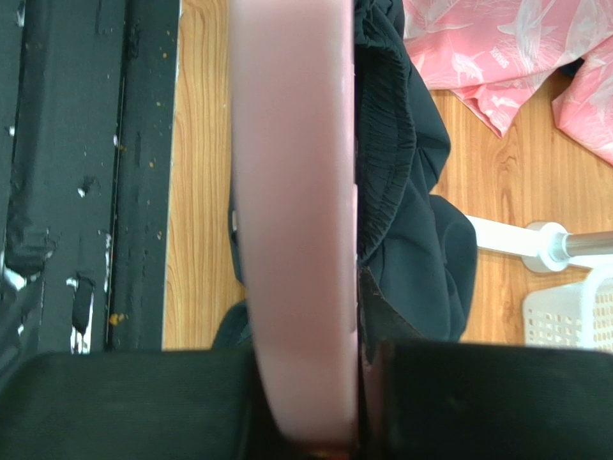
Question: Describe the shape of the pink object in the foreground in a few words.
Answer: Long, narrow vertical strip

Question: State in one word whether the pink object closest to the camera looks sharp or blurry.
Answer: Blurry

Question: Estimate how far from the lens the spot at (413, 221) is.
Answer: Around 0.334m.

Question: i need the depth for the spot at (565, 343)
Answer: Around 0.378m.

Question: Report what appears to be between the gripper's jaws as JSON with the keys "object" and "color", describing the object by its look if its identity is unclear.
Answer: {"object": "long, smooth strip-like object", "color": "pink"}

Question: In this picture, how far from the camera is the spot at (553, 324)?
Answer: Around 0.397m.

